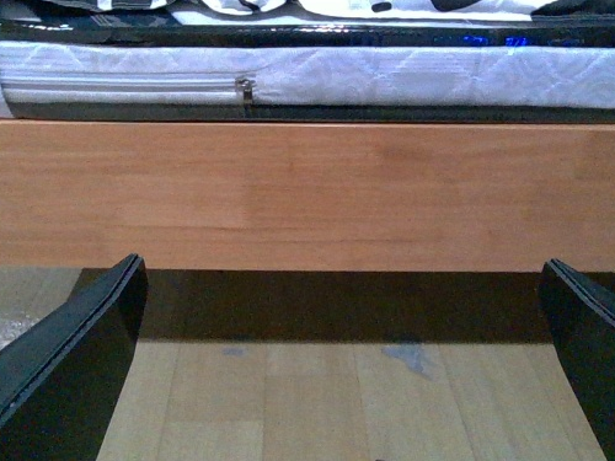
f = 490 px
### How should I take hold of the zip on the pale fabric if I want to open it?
Gently, by its pull tab

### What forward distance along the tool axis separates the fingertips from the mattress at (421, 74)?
Around 11.0 in

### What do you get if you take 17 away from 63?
Taking 17 away from 63 leaves 46.

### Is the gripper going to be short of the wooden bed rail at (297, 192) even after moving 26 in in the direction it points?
No

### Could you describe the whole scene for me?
A smooth, reddish-brown wooden board runs across the view, with a pale, zipped mattress with dark edging resting above it and some black-and-white patterned fabric at the very top. Below the board is a dark gap and then a light wood-look floor with a few bluish-grey marks. Two dark gripper fingers reach in from the left and right.

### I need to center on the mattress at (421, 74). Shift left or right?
Right

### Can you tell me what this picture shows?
It shows the side of what looks like a bed, with a wooden board below a pale zipped mattress, above a wood-look floor, with two dark gripper fingers at the edges.

